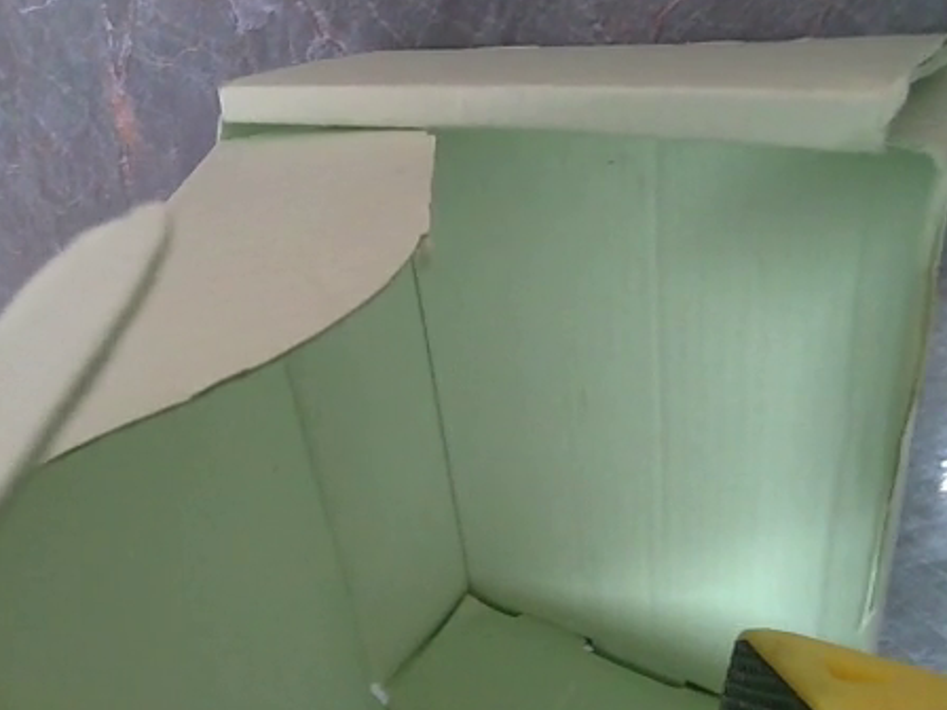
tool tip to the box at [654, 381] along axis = 7 centimeters.
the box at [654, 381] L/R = Right.
